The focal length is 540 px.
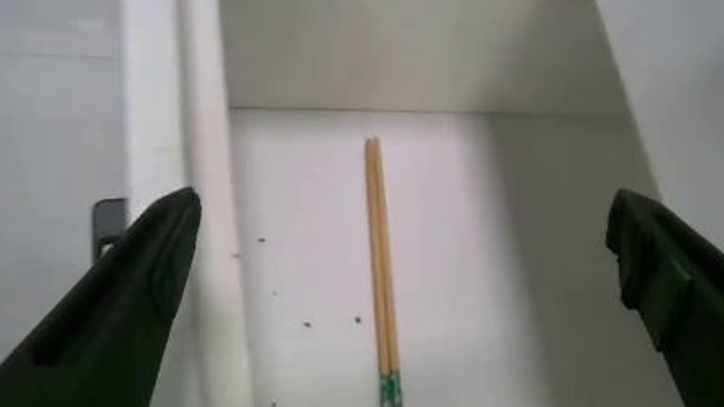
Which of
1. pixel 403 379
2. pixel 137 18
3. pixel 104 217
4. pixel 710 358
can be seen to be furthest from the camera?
pixel 403 379

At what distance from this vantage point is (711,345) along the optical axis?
0.085 metres

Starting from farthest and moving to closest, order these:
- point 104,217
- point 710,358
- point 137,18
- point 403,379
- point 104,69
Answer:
point 104,69, point 403,379, point 104,217, point 137,18, point 710,358

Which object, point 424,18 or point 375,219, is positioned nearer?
point 424,18

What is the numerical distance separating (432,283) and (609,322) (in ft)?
0.467

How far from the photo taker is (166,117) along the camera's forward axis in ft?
0.565

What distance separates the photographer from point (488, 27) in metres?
0.316

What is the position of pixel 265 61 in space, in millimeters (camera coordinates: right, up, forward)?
(-57, 83, 316)

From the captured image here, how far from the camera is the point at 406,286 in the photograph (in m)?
0.354

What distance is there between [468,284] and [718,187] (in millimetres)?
191

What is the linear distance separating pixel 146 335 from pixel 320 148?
0.283 m

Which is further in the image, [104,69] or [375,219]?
[104,69]

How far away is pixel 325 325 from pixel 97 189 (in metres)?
0.465

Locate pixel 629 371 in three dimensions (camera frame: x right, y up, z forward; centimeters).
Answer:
(19.4, -12.2, 37.9)

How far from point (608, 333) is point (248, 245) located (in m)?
0.265

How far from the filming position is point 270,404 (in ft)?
1.020

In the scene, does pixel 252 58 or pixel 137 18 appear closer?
pixel 137 18

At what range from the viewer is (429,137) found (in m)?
0.397

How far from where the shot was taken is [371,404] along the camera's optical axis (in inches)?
12.66

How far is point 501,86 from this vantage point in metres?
0.380

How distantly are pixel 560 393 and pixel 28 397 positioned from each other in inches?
14.08

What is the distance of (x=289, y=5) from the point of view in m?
0.279

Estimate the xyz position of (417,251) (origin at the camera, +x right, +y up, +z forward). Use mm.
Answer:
(38, -33, 365)
